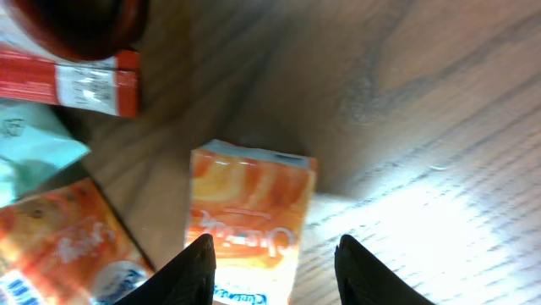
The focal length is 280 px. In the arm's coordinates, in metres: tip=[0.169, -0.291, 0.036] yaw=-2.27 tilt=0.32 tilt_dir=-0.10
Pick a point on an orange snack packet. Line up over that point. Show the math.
Orange snack packet: pixel (72, 261)
Where the gripper would land: (287, 202)
Error right in the picture ≈ -0.098 m
Error up in the picture ≈ -0.025 m
Picture right, in the arm's axes = (cos(yaw), sin(yaw)) = (cos(-2.27), sin(-2.27)) = (-0.644, -0.765)
Picture up, in the arm's axes = (-sin(yaw), cos(yaw)) = (0.765, -0.644)
Move = error right × picture right + error up × picture up = -0.098 × (-0.644, -0.765) + (-0.025) × (0.765, -0.644) = (0.044, 0.091) m
Goal = tip + move = (0.169, -0.291) + (0.044, 0.091) = (0.213, -0.200) m
Distance to move = √(0.044² + 0.091²) = 0.101 m
Lined up already (within 0.02 m)? 0.101 ≥ 0.02, so no
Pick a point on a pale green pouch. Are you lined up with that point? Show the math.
Pale green pouch: pixel (40, 149)
Where the gripper would land: (287, 202)
Error right in the picture ≈ -0.126 m
Error up in the picture ≈ 0.025 m
Picture right, in the arm's axes = (cos(yaw), sin(yaw)) = (cos(-2.27), sin(-2.27)) = (-0.644, -0.765)
Picture up, in the arm's axes = (-sin(yaw), cos(yaw)) = (0.765, -0.644)
Move = error right × picture right + error up × picture up = -0.126 × (-0.644, -0.765) + 0.025 × (0.765, -0.644) = (0.100, 0.080) m
Goal = tip + move = (0.169, -0.291) + (0.100, 0.080) = (0.269, -0.211) m
Distance to move = √(0.100² + 0.080²) = 0.128 m
Lined up (within 0.02 m)? 0.128 ≥ 0.02, so no
